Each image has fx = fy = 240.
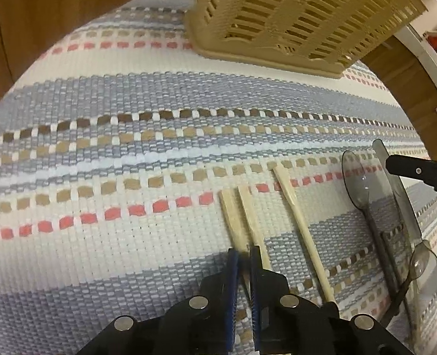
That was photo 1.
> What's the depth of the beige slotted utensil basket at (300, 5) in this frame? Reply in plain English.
The beige slotted utensil basket at (300, 5) appears at a camera distance of 13.4 cm.
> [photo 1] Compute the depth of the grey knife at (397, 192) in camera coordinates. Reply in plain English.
The grey knife at (397, 192) is at a depth of 21.5 cm.
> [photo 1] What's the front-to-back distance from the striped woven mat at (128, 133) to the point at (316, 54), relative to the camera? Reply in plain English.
The camera's distance to the point at (316, 54) is greater than its distance to the striped woven mat at (128, 133) by 6.2 cm.
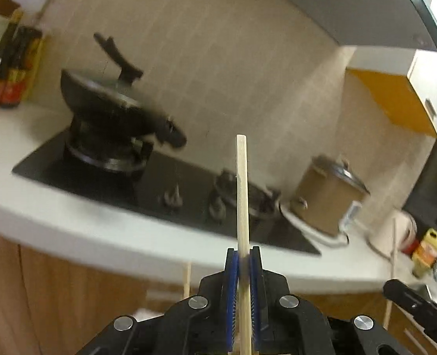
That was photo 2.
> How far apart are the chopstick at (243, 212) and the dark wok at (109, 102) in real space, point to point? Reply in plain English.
From the chopstick at (243, 212) to the dark wok at (109, 102) it is 36.7 cm.
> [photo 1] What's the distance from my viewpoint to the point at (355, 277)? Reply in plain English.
The scene depth at the point at (355, 277) is 15.4 cm.
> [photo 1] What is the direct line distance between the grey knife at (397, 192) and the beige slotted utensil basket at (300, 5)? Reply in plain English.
The distance separating the grey knife at (397, 192) and the beige slotted utensil basket at (300, 5) is roughly 21.8 cm.
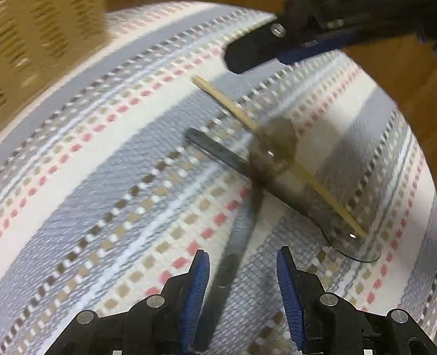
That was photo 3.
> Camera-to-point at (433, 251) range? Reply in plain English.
Measured from the camera, the point at (433, 251) is 14.4 cm away.
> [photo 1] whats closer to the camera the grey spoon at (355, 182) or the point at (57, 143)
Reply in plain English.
Of the point at (57, 143) and the grey spoon at (355, 182), the one nearer the lens is the point at (57, 143).
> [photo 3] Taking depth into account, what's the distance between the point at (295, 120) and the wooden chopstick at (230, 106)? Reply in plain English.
The segment joining the point at (295, 120) and the wooden chopstick at (230, 106) has a length of 5.7 cm.
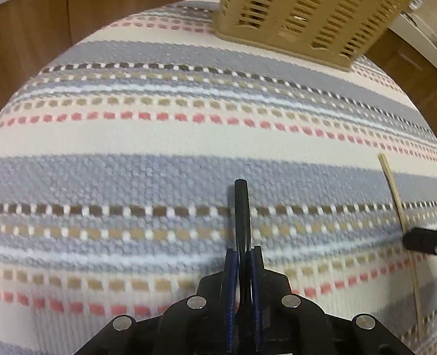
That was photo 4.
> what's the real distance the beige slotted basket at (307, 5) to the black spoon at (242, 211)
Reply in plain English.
The beige slotted basket at (307, 5) and the black spoon at (242, 211) are 20.7 cm apart.
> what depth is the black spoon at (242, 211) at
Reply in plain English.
Along the camera's viewing axis, the black spoon at (242, 211) is 13.7 cm out.
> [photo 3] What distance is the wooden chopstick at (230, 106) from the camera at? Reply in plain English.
The camera's distance to the wooden chopstick at (230, 106) comes out to 19.5 cm.
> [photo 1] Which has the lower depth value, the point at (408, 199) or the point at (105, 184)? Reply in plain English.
Between the point at (408, 199) and the point at (105, 184), the one closer to the camera is the point at (105, 184).
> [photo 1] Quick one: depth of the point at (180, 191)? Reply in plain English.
The point at (180, 191) has a depth from the camera of 13.2 cm.
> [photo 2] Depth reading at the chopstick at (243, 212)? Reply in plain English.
The picture puts the chopstick at (243, 212) at a depth of 13.8 cm.
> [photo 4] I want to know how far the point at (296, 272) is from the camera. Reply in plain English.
The scene depth at the point at (296, 272) is 13.7 cm.
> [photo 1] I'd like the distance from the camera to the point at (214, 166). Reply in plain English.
The point at (214, 166) appears at a camera distance of 14.5 cm.
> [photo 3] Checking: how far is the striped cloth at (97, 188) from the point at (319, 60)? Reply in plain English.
The 3D distance between the striped cloth at (97, 188) and the point at (319, 60) comes to 27.1 cm.
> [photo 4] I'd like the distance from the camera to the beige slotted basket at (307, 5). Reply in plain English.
The depth of the beige slotted basket at (307, 5) is 17.8 cm.
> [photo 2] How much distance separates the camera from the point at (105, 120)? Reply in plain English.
Looking through the camera, the point at (105, 120) is about 42.8 cm away.
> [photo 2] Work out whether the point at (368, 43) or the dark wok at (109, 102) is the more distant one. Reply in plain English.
When the point at (368, 43) and the dark wok at (109, 102) are compared by camera distance, the farther is the point at (368, 43).
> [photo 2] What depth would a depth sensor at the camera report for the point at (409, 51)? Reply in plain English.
The distance between the lens and the point at (409, 51) is 62.3 cm.
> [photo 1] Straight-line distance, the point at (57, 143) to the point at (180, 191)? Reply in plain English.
Measured point to point, the point at (57, 143) and the point at (180, 191) are 8.0 cm apart.
